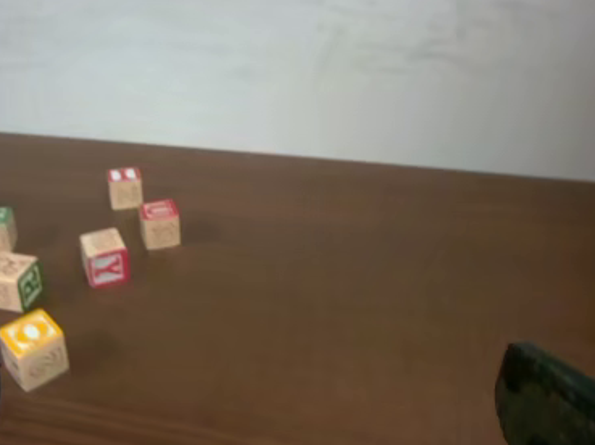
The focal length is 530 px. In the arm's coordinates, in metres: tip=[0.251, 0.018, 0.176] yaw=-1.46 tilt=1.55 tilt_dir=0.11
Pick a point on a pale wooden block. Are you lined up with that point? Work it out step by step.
Pale wooden block: pixel (33, 347)
Where the gripper would land if lowered vertically: below the image
Error right in the image ~ -0.123 m
Error up in the image ~ 0.162 m
Image right, in the arm's axes = (cos(yaw), sin(yaw)) = (cos(-1.46), sin(-1.46)) = (0.111, -0.994)
Image up, in the arm's axes = (-sin(yaw), cos(yaw)) = (0.994, 0.111)
Move = error right * image right + error up * image up = -0.123 * (0.111, -0.994) + 0.162 * (0.994, 0.111) = (0.147, 0.140) m
New position = tip + move = (0.251, 0.018) + (0.147, 0.140) = (0.398, 0.158) m
Length of the move = sqrt(0.147**2 + 0.140**2) = 0.203 m
Lined up (within 0.02 m)? 0.203 >= 0.02, so no
